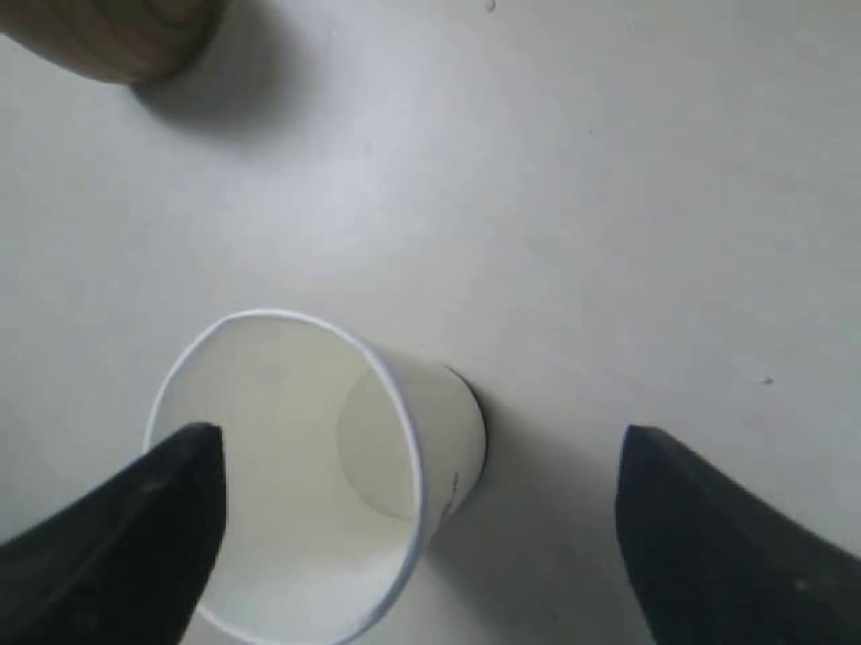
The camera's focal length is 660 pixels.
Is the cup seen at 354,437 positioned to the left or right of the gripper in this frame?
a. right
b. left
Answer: b. left
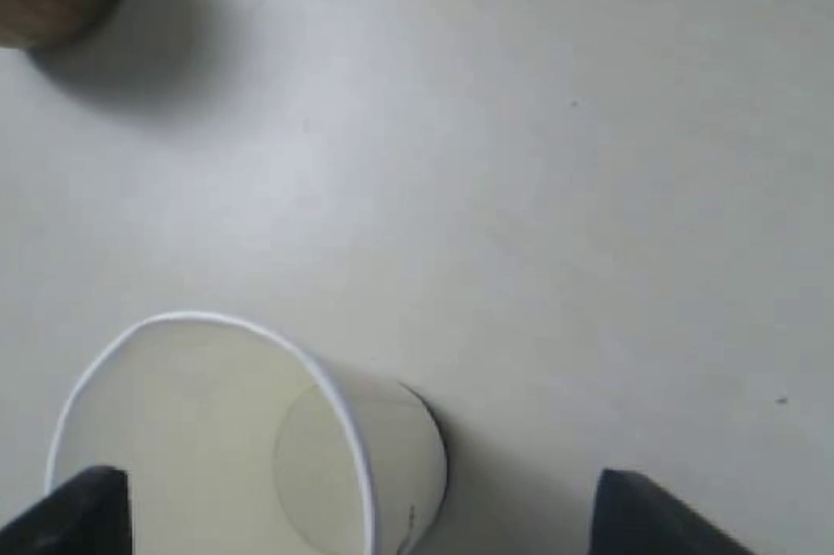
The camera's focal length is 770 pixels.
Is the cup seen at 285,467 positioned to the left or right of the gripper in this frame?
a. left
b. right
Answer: a. left
